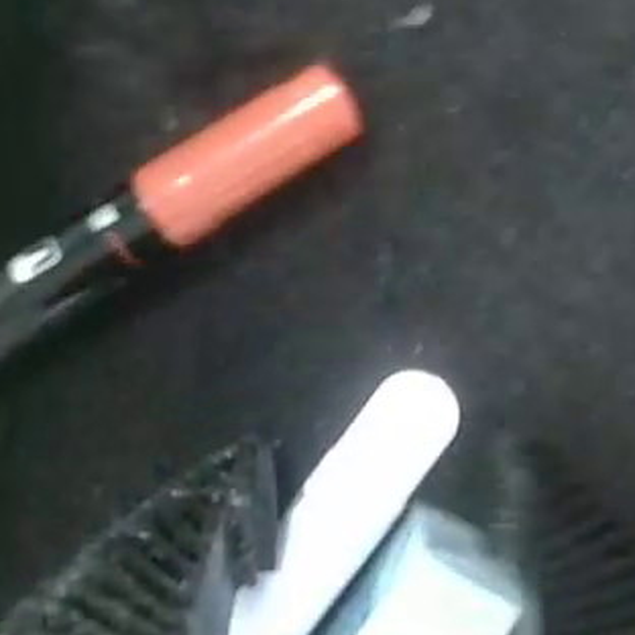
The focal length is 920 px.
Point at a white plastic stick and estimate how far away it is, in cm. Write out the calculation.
Position in the image: (406, 426)
Edges: (279, 534), (347, 583)
Span in the image = sqrt((347 - 279)^2 + (583 - 534)^2) = 84 px
Actual span: about 1.1 cm
Depth = focal length * actual span / span in the image = 920 * 1.1 / 84 = 12.0 cm
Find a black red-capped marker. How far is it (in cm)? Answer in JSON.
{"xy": [31, 287], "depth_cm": 11.0}
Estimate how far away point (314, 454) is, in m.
0.12
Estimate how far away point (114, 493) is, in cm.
12.7
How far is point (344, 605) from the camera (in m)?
0.12
